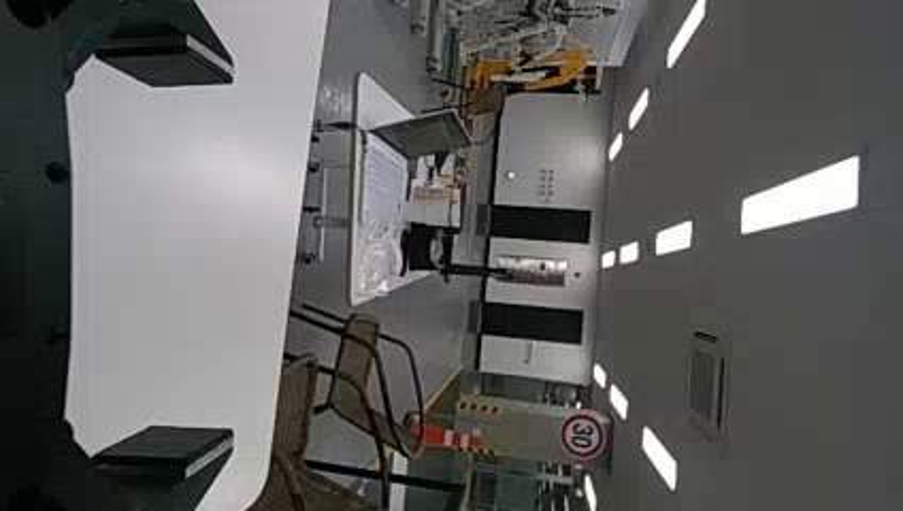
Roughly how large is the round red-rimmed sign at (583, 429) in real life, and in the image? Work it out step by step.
Physical size ≈ 43.2 cm
Edges: (583, 414), (583, 458)
Size in the image = 458 − 414 = 44 px
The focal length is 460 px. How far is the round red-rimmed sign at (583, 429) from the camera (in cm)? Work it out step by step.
Depth = focal length × physical size / size in the image = 460 × 43.2 / 44 = 451.6 cm
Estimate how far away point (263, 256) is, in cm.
60.2
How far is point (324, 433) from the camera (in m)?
3.034
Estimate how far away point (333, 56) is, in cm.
258.1
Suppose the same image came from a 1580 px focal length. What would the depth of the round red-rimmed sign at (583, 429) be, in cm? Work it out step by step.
Depth = focal length × physical size / size in the image = 1580 × 43.2 / 44 = 1551.3 cm
